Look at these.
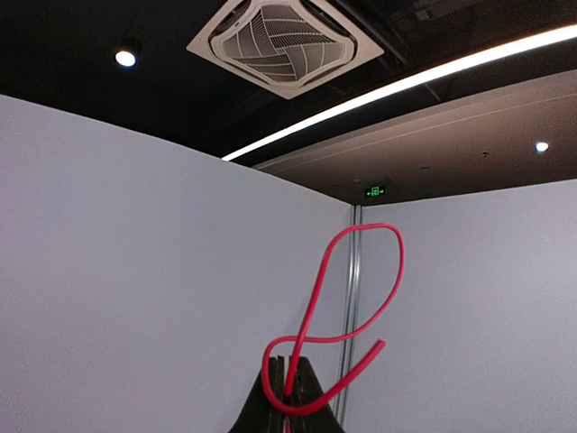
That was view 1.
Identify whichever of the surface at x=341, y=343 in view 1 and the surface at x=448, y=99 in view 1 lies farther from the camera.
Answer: The surface at x=448, y=99 in view 1.
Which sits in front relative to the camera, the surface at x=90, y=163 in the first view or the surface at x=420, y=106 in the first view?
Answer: The surface at x=90, y=163 in the first view.
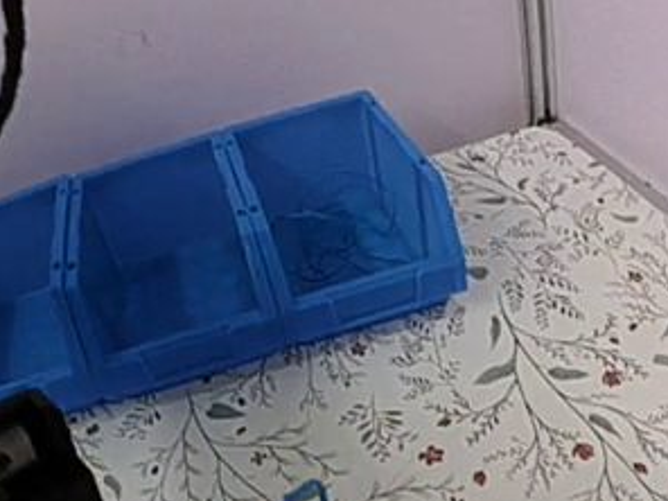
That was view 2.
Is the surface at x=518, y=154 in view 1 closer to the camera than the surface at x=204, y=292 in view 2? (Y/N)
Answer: N.
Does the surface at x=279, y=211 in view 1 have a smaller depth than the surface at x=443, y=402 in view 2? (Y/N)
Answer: N.
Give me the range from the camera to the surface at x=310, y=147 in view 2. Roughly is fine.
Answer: About 77 cm.
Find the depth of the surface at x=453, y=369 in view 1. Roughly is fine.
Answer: About 62 cm.
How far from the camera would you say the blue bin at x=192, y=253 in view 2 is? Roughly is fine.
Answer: About 77 cm.
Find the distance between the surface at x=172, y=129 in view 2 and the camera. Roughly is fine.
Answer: About 82 cm.
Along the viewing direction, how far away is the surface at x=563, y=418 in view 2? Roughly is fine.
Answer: About 52 cm.
